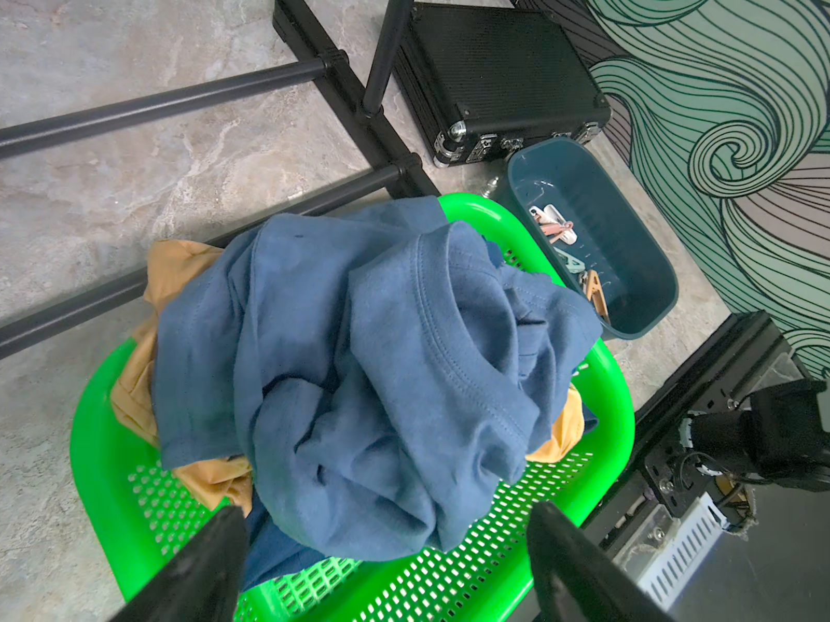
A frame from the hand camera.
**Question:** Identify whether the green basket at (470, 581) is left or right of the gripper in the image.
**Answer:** Right.

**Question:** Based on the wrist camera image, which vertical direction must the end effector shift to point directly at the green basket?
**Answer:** Down.

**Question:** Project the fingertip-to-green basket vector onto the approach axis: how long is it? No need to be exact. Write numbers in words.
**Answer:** Eighty-one millimetres.

